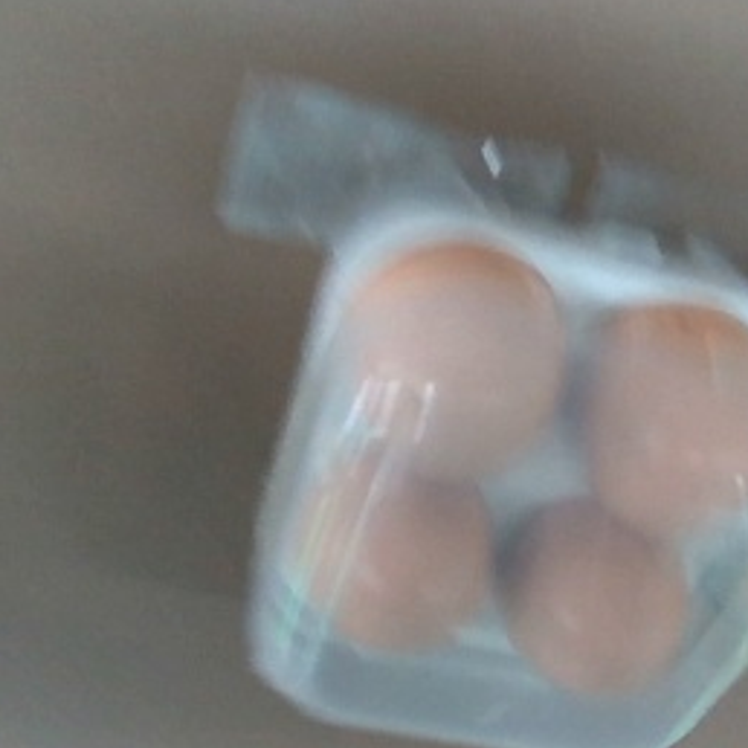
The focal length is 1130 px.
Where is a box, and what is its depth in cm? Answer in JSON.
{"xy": [543, 508], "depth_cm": 23.6}
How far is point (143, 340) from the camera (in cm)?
24.3
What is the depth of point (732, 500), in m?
0.226
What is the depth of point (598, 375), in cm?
22.1
